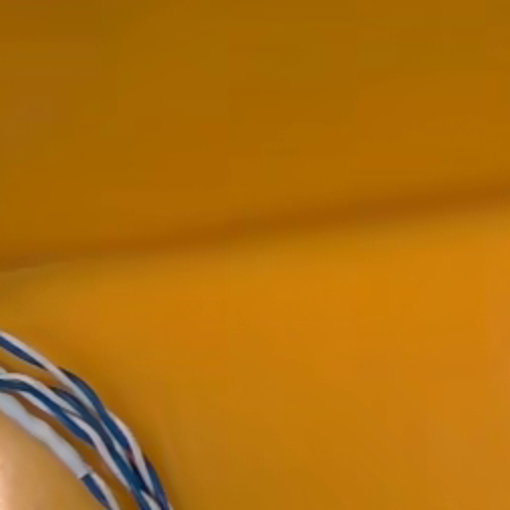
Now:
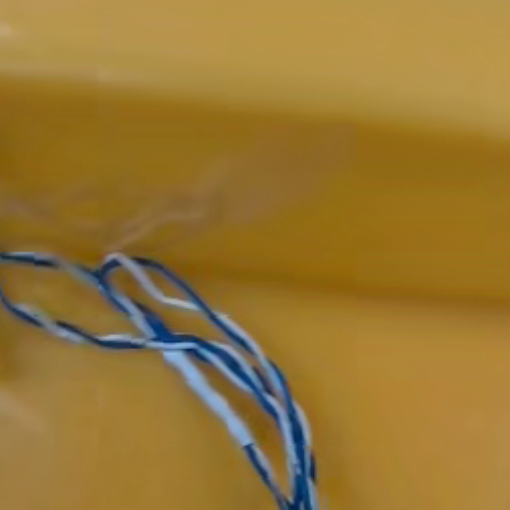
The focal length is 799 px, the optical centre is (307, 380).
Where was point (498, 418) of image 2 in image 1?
[373, 342]
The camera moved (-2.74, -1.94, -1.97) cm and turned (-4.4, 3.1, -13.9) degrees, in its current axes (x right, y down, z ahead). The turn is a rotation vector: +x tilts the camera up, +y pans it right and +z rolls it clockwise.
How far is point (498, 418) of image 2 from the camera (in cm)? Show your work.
In image 1: (373, 342)
Lens distortion: small
With the camera's turn undone = (373, 342) rotated by (4.4, -3.1, 13.9) degrees = (345, 293)
Disparity in x = 345 − 498 = -153 px
Pixels from centre = 345 − 307 = 38 px
Depth = (focal length × move right − pixels from centre × move ahead) / disparity = (799 × (-2.74) − 38 × (-1.97)) / (-153) = (-2189.26 − (-74.86)) / (-153) = -2114.4 / (-153) = 13.8 cm
